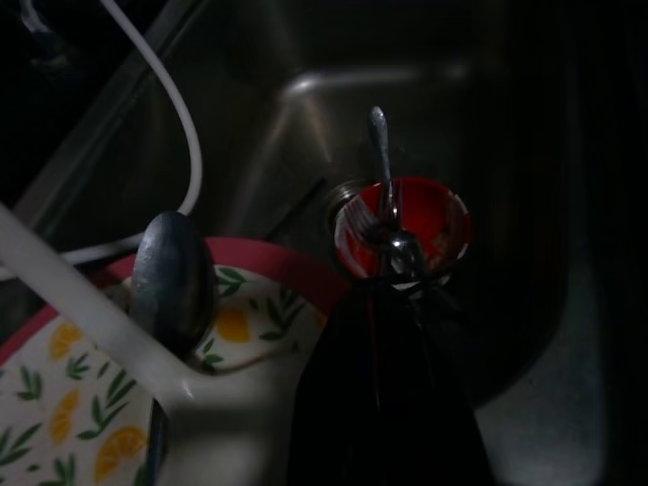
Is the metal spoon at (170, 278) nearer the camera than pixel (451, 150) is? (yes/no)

yes

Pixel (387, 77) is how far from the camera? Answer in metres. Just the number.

0.574

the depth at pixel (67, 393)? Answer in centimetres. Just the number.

18.0

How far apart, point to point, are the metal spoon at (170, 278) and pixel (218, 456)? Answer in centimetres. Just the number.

8.2

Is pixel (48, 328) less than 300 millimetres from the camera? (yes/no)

yes

